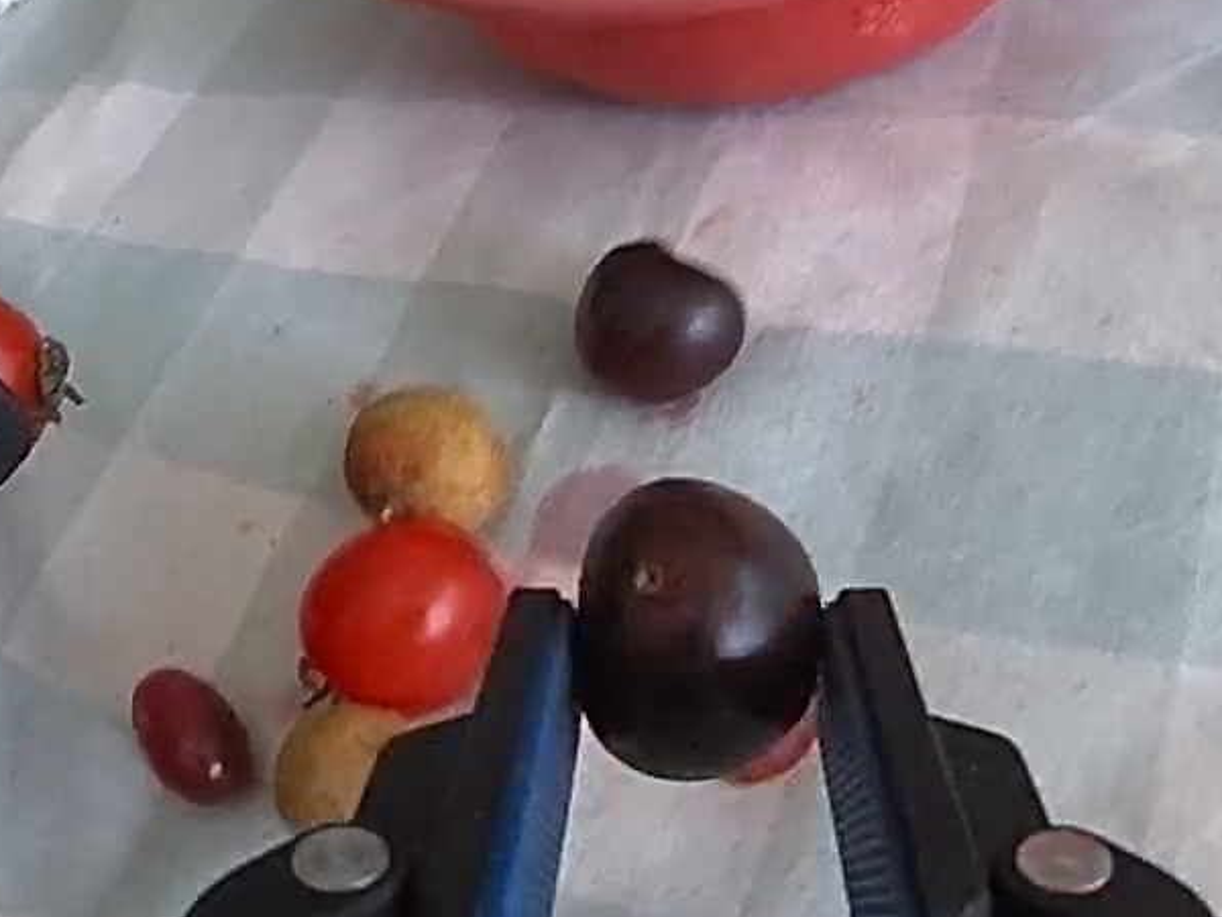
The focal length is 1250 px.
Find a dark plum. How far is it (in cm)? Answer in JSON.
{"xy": [699, 630], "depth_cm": 11.0}
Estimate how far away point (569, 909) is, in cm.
17.3
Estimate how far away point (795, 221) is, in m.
0.247
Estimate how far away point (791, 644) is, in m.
0.114
